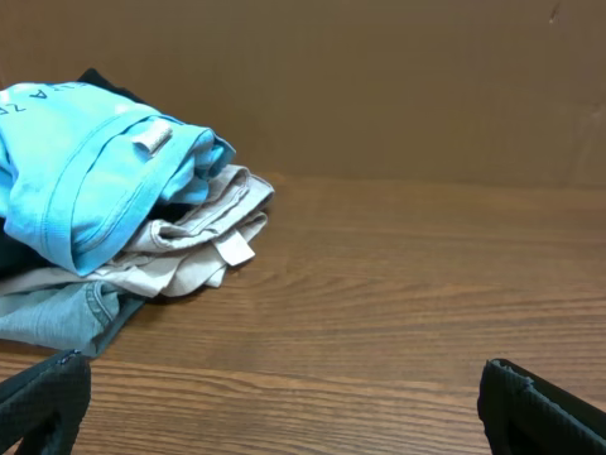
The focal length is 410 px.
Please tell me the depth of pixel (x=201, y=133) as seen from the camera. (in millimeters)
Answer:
342
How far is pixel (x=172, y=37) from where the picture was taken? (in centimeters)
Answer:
51.1
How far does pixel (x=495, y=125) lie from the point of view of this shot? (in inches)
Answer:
22.2
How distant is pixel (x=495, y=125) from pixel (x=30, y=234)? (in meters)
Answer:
0.553
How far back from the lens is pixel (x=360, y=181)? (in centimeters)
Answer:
60.3
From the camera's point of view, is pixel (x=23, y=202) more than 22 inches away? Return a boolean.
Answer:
False
